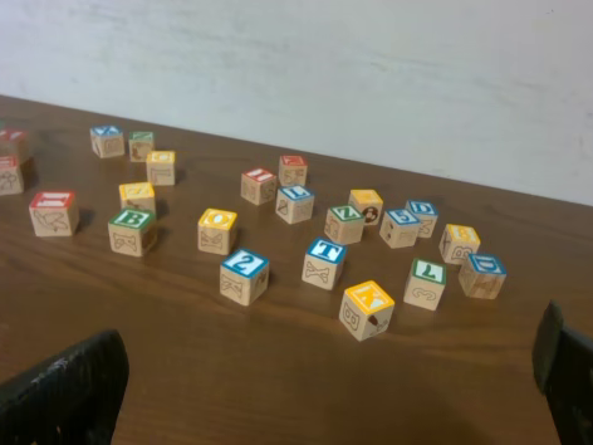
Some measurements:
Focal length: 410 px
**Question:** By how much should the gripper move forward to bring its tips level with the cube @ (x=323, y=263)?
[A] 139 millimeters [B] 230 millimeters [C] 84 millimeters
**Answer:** [B] 230 millimeters

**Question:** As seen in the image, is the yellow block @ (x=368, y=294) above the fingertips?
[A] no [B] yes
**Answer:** [B] yes

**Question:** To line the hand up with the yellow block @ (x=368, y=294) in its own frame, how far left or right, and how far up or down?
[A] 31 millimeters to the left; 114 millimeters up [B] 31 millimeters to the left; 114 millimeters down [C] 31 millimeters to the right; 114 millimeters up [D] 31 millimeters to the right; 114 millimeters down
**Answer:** [D] 31 millimeters to the right; 114 millimeters down

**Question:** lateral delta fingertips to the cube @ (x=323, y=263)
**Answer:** 4 millimeters to the left

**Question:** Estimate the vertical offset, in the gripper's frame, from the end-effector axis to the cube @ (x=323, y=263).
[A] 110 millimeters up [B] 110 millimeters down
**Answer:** [B] 110 millimeters down

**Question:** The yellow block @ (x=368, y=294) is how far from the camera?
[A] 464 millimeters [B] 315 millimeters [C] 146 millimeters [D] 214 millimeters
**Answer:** [B] 315 millimeters

